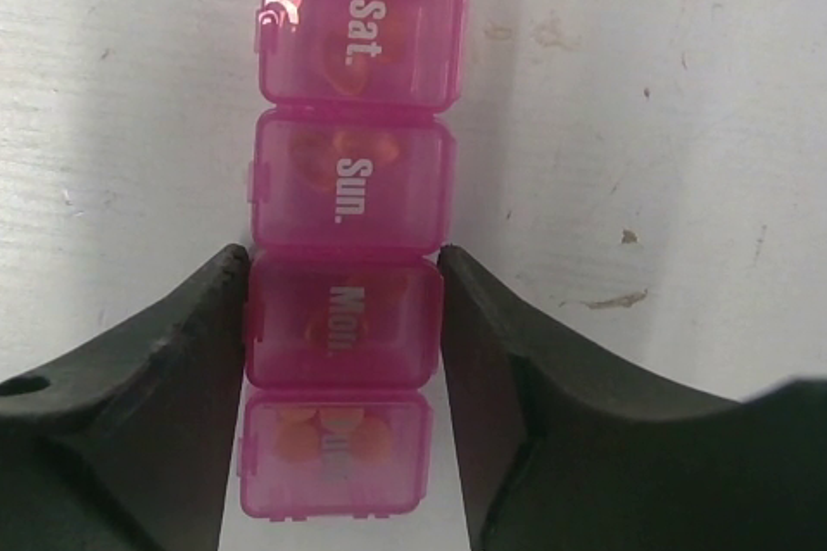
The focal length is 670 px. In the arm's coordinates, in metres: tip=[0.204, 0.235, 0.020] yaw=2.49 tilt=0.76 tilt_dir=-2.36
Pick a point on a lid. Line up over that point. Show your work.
Lid: pixel (332, 323)
Where the gripper would land: (344, 260)
Error right in the picture ≈ -0.005 m
Error up in the picture ≈ -0.009 m
Picture right, in the arm's axes = (cos(yaw), sin(yaw)) = (cos(2.49), sin(2.49)) = (-0.795, 0.606)
Picture up, in the arm's axes = (-sin(yaw), cos(yaw)) = (-0.606, -0.795)
Move = error right * picture right + error up * picture up = -0.005 * (-0.795, 0.606) + (-0.009) * (-0.606, -0.795) = (0.009, 0.004) m
New position = tip + move = (0.204, 0.235) + (0.009, 0.004) = (0.213, 0.239) m
Length of the move = sqrt(0.009^2 + 0.004^2) = 0.010 m
Already lined up (within 0.02 m)? 0.010 < 0.02, so yes
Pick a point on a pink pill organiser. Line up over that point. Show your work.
Pink pill organiser: pixel (323, 453)
Where the gripper would land: (344, 260)
Error right in the picture ≈ -0.006 m
Error up in the picture ≈ -0.036 m
Picture right, in the arm's axes = (cos(yaw), sin(yaw)) = (cos(2.49), sin(2.49)) = (-0.795, 0.606)
Picture up, in the arm's axes = (-sin(yaw), cos(yaw)) = (-0.606, -0.795)
Move = error right * picture right + error up * picture up = -0.006 * (-0.795, 0.606) + (-0.036) * (-0.606, -0.795) = (0.027, 0.025) m
New position = tip + move = (0.204, 0.235) + (0.027, 0.025) = (0.231, 0.260) m
Length of the move = sqrt(0.027^2 + 0.025^2) = 0.037 m
Already lined up (within 0.02 m)? 0.037 >= 0.02, so no
